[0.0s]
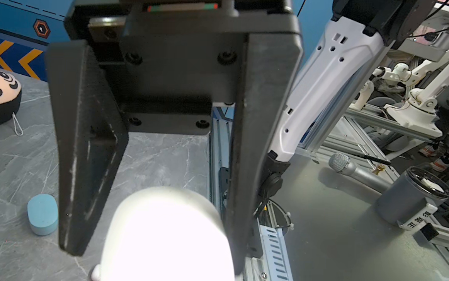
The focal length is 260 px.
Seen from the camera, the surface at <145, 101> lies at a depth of fourteen centimetres.
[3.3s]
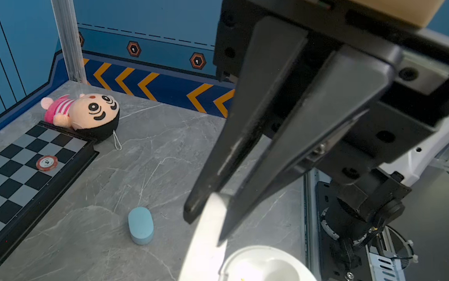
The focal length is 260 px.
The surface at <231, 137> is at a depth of ten centimetres.
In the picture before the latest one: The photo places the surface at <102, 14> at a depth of twelve centimetres.
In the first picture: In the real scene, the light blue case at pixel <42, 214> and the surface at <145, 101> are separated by thirty-one centimetres, point to point.
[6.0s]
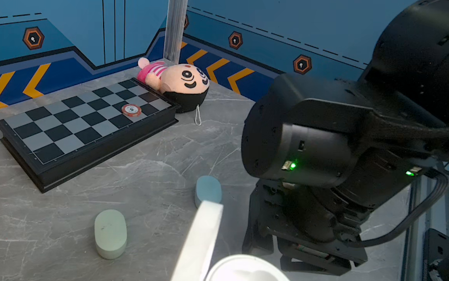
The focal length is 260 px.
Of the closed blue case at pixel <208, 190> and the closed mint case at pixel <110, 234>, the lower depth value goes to the closed mint case.
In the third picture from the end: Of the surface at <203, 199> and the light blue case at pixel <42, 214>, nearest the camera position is the surface at <203, 199>.
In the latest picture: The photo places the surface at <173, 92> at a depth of fifty-five centimetres.
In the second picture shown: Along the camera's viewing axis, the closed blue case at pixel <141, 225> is forty-one centimetres out.
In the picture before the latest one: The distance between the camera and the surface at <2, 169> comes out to forty-one centimetres.
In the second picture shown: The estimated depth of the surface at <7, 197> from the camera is thirty-seven centimetres.
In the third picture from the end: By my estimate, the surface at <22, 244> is thirty-one centimetres from the camera.
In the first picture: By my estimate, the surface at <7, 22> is fifty-nine centimetres from the camera.
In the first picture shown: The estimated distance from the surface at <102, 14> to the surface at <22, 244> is thirty-five centimetres.
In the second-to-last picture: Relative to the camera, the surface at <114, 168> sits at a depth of fifty-two centimetres.
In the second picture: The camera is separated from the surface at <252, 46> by eleven centimetres.
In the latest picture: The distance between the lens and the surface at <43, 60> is fifty-three centimetres.
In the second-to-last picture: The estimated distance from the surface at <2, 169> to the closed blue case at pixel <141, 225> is twenty-nine centimetres.
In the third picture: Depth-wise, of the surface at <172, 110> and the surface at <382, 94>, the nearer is the surface at <382, 94>.
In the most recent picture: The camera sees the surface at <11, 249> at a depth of twenty-seven centimetres.
